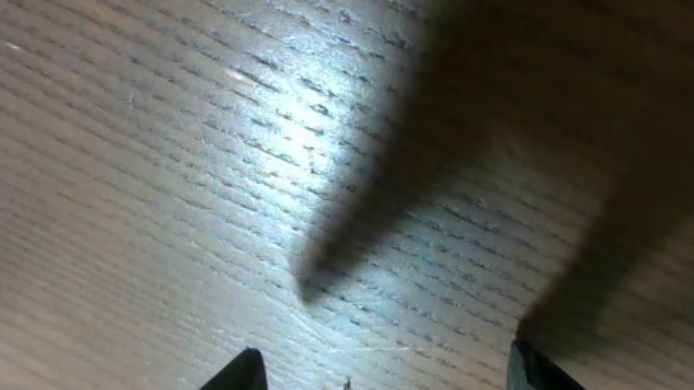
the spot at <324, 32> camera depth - 75 millimeters
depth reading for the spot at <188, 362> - 128 millimeters
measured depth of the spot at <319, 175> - 88 millimeters
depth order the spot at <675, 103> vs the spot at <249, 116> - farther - the spot at <249, 116>
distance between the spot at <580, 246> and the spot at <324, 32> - 54 millimeters
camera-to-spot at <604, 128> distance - 70 millimeters
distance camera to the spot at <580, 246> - 80 millimeters
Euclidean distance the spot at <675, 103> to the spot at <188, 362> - 120 millimeters
